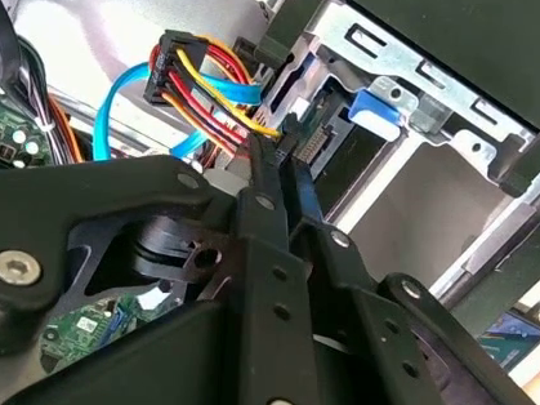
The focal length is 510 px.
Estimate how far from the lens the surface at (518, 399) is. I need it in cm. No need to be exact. 10 centimetres
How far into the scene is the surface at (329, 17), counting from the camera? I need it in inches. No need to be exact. 6 inches
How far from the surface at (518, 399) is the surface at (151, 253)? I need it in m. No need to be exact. 0.08 metres
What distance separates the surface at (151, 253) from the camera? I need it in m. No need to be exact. 0.11 metres
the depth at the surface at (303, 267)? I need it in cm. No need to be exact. 10 centimetres
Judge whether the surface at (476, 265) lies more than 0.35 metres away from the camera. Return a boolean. false
